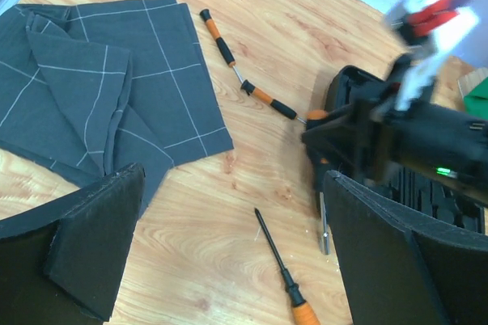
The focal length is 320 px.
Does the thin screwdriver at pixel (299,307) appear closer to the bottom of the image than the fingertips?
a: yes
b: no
a
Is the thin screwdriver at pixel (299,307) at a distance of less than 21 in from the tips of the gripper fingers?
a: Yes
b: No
a
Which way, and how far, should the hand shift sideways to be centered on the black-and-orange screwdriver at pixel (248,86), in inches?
0.6 in right
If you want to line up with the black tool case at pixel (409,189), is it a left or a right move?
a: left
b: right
b
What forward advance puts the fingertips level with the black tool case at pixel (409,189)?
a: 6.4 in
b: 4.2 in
a
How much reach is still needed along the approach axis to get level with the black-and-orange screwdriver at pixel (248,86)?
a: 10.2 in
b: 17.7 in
a
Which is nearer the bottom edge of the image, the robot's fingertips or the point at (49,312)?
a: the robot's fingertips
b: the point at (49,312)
b
